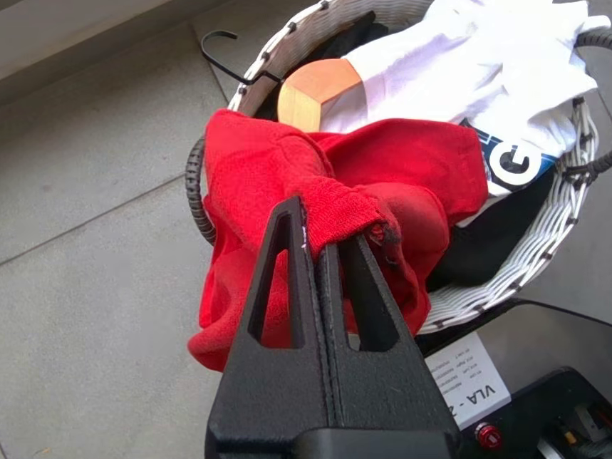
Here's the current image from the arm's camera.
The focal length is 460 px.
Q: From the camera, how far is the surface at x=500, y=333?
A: ~22.1 in.
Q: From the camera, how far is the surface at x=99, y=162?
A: ~29.7 in.
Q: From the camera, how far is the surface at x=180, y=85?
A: ~30.4 in.
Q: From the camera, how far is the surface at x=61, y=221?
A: ~29.3 in.
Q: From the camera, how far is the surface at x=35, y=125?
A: ~29.2 in.
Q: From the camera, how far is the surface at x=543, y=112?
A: ~18.0 in.
